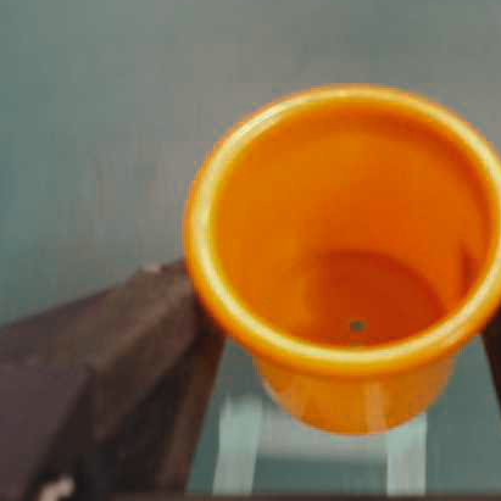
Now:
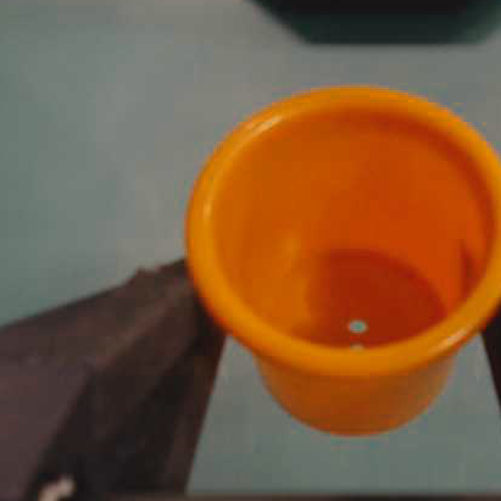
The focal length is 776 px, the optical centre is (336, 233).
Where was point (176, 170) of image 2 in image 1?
out of view
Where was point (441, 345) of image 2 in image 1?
moved
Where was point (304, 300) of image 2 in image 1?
moved
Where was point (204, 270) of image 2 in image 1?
moved
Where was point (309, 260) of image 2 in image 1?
moved
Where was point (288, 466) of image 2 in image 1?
hidden
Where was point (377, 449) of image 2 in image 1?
hidden
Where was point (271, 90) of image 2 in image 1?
out of view
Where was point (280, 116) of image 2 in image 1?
moved
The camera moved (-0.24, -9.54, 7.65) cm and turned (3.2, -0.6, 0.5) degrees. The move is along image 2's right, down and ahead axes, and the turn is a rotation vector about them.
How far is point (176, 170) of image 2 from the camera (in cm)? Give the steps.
Same point in image 1: out of view, so can't triangulate
Depth by eye ~ 27.6 cm
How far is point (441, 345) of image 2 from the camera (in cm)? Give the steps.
Same point in image 1: it moved, so can't triangulate
Depth by eye ~ 10.9 cm
